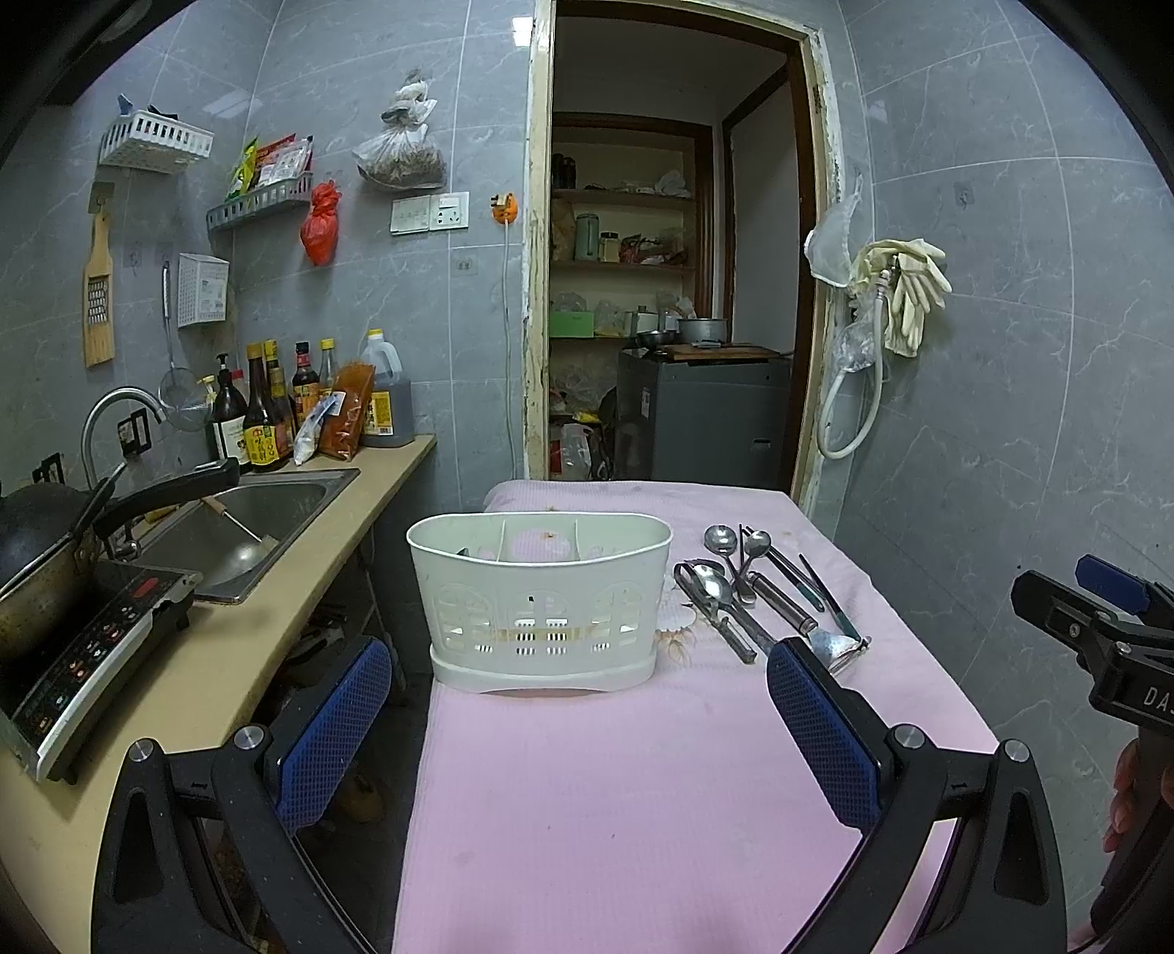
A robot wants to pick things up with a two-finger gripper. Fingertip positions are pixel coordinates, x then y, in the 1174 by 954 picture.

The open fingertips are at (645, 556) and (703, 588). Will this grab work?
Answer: No

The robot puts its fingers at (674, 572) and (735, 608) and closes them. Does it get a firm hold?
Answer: Yes

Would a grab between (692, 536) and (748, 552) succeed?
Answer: Yes

